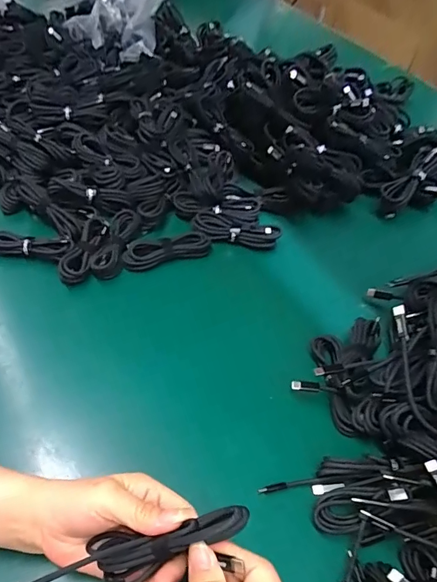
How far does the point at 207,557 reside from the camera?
207mm

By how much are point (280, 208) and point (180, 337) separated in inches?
9.17

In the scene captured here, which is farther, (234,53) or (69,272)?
(234,53)

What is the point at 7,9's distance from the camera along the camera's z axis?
3.256ft

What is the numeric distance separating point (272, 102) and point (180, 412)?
1.562 ft

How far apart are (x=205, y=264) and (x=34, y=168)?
0.874 feet

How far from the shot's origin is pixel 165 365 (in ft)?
2.205

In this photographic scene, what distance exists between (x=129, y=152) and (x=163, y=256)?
0.573 ft

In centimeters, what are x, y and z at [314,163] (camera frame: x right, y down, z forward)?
(11.7, -15.0, 62.4)

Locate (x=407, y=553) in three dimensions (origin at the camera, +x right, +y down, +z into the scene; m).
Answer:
(0.152, 0.213, 0.307)

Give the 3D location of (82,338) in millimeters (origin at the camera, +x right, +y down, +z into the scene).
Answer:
(-226, 81, 648)

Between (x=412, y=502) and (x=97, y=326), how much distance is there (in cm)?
49.7

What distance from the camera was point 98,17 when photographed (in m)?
0.927

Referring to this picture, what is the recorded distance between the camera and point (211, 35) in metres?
0.868

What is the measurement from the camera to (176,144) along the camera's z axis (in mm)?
666

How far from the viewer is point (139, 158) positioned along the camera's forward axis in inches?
24.23

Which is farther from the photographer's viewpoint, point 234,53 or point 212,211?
point 234,53

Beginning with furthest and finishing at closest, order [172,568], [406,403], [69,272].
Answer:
[69,272]
[406,403]
[172,568]

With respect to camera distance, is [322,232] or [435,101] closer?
[322,232]

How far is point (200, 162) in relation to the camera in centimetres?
67.3

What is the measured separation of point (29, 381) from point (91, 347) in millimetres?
124

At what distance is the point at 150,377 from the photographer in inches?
26.56

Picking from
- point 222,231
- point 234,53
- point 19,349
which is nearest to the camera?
point 222,231
